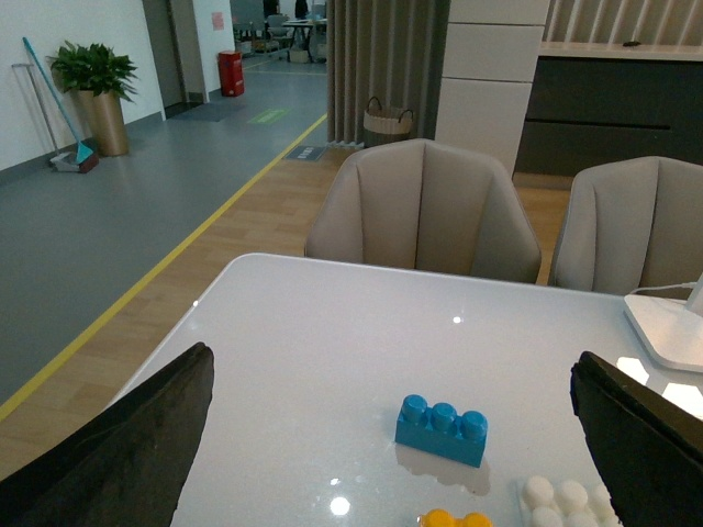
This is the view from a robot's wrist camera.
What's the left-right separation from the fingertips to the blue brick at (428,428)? 7.4 centimeters right
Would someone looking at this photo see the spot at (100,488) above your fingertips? no
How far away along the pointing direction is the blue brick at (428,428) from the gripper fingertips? approximately 23.4 centimeters
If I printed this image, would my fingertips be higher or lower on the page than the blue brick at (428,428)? higher
